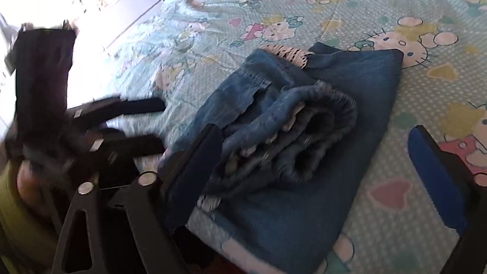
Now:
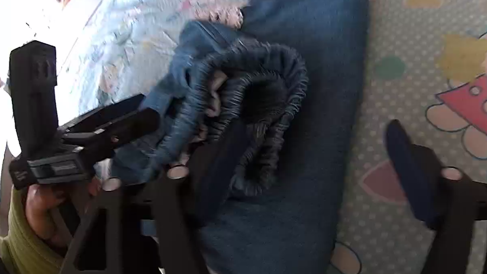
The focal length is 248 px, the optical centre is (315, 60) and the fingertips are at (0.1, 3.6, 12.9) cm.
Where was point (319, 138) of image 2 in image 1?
[346, 158]
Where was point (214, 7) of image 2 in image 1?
[280, 45]
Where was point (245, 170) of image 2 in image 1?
[294, 163]
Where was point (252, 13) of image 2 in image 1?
[314, 61]
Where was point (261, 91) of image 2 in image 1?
[318, 120]
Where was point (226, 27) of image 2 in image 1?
[292, 65]
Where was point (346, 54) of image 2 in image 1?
[378, 107]
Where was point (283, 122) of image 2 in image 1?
[327, 143]
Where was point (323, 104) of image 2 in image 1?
[354, 137]
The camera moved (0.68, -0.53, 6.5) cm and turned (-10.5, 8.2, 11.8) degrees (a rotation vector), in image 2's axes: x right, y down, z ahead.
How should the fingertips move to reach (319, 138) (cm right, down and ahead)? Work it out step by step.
Same point in image 1: (346, 158)
Lens distortion: too large to triangulate
Estimated depth ≈ 13.4 cm
Right of the camera ≈ 0.2 cm
Down from the camera ≈ 4.4 cm
Offset = (right, down, depth) − fingertips = (0.2, 4.4, 13.4) − (0.1, 3.6, 12.9) = (0.1, 0.8, 0.5) cm
Between the fingers? yes
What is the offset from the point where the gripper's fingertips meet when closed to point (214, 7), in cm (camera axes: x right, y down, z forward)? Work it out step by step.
Same point in image 1: (280, 45)
Lens distortion: too large to triangulate
Estimated depth ≈ 29.2 cm
Right of the camera ≈ -12.8 cm
Down from the camera ≈ -6.8 cm
Offset = (right, down, depth) − fingertips = (-12.8, -6.8, 29.2) − (0.1, 3.6, 12.9) = (-12.9, -10.4, 16.3) cm
Between the fingers? no
